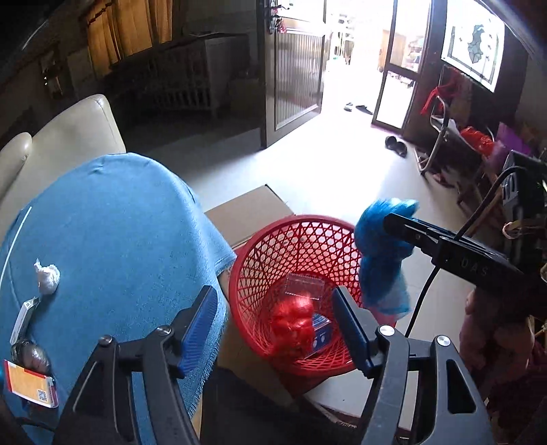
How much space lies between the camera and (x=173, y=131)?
1649 millimetres

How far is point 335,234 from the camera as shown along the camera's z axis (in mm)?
340

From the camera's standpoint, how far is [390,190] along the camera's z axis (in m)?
1.168

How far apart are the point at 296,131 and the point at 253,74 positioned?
711mm

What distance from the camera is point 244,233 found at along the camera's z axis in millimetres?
452

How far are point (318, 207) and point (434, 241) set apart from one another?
0.981 meters

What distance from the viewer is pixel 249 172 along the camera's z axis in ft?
4.089

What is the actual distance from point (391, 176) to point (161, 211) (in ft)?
4.737

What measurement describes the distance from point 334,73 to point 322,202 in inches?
111.58

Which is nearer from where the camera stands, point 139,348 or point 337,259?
point 139,348

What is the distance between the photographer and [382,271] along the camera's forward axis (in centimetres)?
18.0

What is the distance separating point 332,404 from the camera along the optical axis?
465 millimetres

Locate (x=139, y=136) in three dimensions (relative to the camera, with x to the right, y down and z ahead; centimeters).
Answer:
(-137.8, -101.5, 167.1)

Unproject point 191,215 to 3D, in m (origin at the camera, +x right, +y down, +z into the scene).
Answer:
(-0.112, -0.027, 0.274)

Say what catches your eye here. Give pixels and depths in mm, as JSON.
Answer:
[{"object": "red basket", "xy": [260, 246], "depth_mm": 316}]

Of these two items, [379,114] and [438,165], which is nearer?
[438,165]

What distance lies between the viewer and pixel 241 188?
1.162 m
